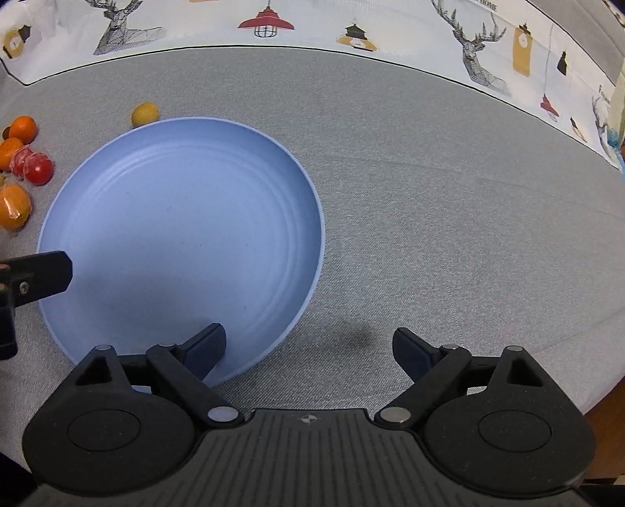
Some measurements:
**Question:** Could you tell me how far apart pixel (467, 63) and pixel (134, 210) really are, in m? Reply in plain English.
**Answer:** The estimated distance from pixel (134, 210) to pixel (467, 63) is 0.564 metres.

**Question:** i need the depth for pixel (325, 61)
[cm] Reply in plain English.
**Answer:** From where the picture was taken, pixel (325, 61) is about 30.4 centimetres away.

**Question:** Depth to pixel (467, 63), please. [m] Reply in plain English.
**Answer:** The camera sees pixel (467, 63) at a depth of 0.385 metres.

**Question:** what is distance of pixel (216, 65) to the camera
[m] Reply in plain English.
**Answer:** The camera is separated from pixel (216, 65) by 0.271 metres.

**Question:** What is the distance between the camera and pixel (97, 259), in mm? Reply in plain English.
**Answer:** In camera coordinates, pixel (97, 259) has a depth of 152 millimetres.

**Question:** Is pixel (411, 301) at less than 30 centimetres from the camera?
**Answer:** Yes

